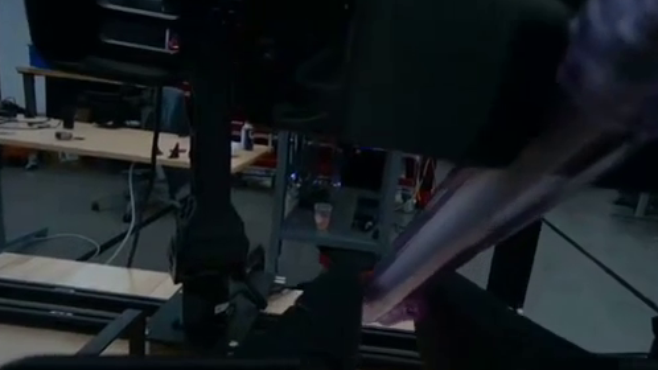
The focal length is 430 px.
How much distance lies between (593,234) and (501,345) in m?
4.631

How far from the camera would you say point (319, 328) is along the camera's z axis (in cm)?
6.5

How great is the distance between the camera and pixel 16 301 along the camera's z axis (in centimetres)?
55.8

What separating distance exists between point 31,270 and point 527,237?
678 mm

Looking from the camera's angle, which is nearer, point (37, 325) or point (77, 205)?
point (37, 325)

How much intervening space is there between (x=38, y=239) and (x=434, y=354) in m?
3.165

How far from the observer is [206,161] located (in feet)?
1.615

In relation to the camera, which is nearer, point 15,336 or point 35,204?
point 15,336

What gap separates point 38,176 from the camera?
389.0cm

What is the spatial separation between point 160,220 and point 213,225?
112.90 inches

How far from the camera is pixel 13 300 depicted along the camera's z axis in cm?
56.1

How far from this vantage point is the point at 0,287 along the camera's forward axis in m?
0.579

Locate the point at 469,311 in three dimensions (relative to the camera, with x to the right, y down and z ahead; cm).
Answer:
(2.4, 2.1, 7.0)

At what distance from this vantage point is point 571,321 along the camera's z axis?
233.6cm

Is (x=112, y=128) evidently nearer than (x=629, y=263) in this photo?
Yes

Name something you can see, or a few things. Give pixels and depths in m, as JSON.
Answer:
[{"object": "pen", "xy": [496, 188], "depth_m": 0.059}]

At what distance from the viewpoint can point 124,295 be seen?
0.595m

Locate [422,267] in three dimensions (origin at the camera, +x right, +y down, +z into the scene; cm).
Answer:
(1.8, 1.6, 7.9)
